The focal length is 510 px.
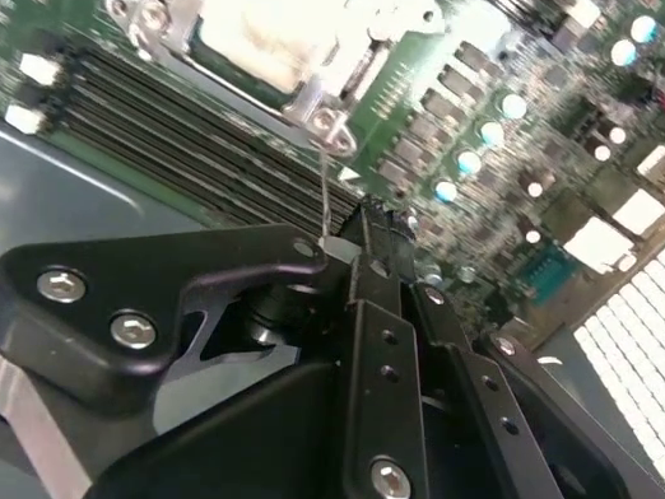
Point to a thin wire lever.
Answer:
(326, 192)

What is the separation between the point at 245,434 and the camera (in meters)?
0.067

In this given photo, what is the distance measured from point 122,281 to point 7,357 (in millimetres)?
18

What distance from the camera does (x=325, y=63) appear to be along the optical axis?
0.183 meters

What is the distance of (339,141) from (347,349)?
13.1 centimetres

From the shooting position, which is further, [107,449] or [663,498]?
[663,498]

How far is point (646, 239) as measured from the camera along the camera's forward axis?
19.2 centimetres

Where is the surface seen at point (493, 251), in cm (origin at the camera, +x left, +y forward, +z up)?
(-7.3, 22.8, -0.1)

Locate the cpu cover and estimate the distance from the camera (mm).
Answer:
(171, 28), 178 mm

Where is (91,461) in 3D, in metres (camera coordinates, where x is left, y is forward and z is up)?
(0.030, 0.061, -0.026)

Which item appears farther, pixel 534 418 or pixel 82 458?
pixel 534 418

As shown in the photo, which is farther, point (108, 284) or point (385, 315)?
point (385, 315)

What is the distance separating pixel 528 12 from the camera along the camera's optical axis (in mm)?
177

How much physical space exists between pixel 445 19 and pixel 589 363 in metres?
0.139

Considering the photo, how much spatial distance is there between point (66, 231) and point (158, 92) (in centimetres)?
6.7

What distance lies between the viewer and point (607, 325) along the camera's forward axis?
0.631ft

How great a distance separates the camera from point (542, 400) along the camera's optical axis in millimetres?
102

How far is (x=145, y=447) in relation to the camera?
0.061 metres

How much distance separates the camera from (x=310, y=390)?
0.263ft
